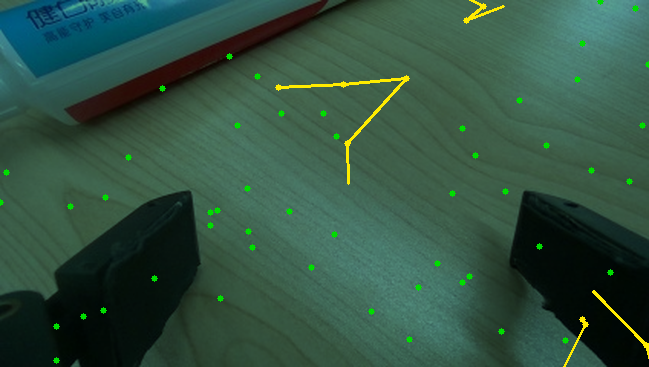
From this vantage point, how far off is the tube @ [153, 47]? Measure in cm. 11.1
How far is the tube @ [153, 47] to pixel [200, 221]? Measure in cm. 6.1
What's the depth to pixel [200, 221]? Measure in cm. 10.6
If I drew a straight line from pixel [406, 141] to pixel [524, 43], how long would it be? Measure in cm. 7.7
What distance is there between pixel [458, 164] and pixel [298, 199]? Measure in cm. 5.6
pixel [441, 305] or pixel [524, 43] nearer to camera pixel [441, 305]
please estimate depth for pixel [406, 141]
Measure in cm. 11.9
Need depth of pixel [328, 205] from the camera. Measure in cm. 10.8
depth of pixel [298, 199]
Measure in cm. 10.9
